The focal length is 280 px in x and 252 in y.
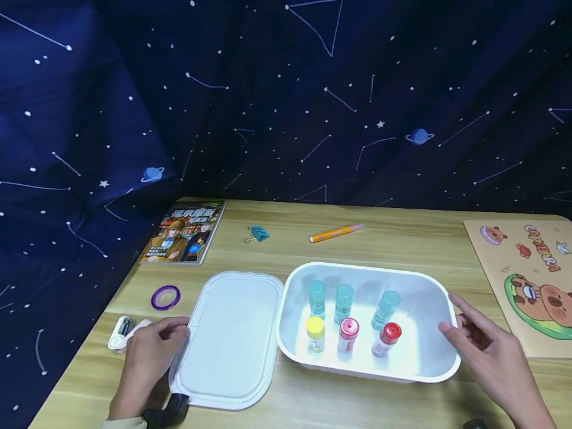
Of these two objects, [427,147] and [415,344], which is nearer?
[415,344]

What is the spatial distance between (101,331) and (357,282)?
1.560ft

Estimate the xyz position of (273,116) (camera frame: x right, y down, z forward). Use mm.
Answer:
(-22, -195, 505)

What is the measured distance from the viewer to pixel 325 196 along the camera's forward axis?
68.6 cm

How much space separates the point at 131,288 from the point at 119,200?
0.204 metres

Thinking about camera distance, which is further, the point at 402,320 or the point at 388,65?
the point at 402,320

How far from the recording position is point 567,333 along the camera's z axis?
1.442 feet

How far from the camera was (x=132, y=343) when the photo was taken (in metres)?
0.436

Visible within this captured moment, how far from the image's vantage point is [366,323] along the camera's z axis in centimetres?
50.0

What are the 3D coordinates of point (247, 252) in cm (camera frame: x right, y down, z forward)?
(-8.6, 9.6, 63.9)

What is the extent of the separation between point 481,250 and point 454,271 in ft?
0.323

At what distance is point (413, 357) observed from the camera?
1.470 ft

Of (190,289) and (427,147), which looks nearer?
(427,147)

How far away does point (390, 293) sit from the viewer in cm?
40.4

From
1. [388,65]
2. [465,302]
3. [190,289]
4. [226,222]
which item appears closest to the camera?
[465,302]

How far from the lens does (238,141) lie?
1.927 ft

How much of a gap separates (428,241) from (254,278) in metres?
0.392

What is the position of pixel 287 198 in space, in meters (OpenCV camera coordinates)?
(0.005, -0.046, 0.728)

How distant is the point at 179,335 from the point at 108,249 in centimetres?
22.0

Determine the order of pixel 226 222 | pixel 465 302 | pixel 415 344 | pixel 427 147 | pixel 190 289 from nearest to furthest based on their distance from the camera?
pixel 465 302 < pixel 415 344 < pixel 427 147 < pixel 190 289 < pixel 226 222

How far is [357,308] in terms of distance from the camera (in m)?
0.515

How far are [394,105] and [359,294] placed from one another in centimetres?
38.2

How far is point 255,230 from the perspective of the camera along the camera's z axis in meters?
0.661
